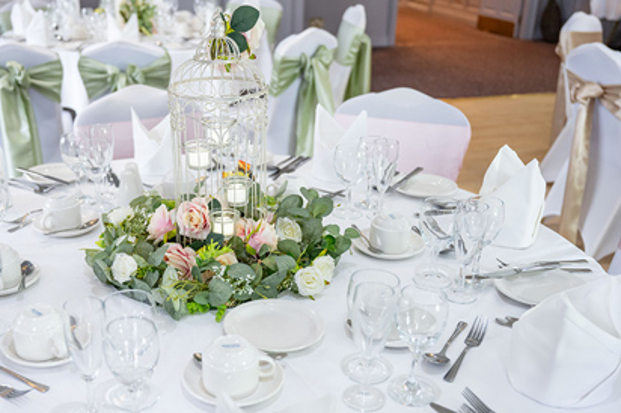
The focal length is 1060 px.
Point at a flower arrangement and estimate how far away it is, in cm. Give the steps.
Location: (217, 258)
Opposite edges: (85, 258), (350, 246)
Size in the image = √((350 − 85)² + (258 − 246)²) = 265 px
Real size ≈ 46.5 cm
Depth = focal length × real size ÷ size in the image = 1060 × 46.5 ÷ 265 = 186.0 cm
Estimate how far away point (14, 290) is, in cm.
188.0
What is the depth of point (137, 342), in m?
1.491
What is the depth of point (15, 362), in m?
1.655
